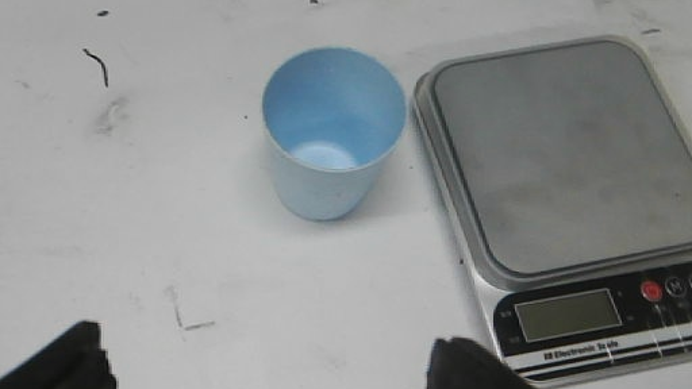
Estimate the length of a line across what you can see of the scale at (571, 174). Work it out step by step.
Physical span ≈ 19.5 cm
Opposite edges: (537, 48), (618, 371)
Span in the image = sqrt((618 - 537)^2 + (371 - 48)^2) = 333 px
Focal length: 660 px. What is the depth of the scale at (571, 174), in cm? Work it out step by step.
Distance from the camera = focal length * physical span / span in the image = 660 * 19.5 / 333 = 38.6 cm
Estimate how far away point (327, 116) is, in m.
0.391
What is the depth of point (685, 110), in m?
0.441
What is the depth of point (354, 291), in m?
0.383
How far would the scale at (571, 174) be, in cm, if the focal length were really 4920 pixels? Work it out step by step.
Distance from the camera = focal length * physical span / span in the image = 4920 * 19.5 / 333 = 288.1 cm
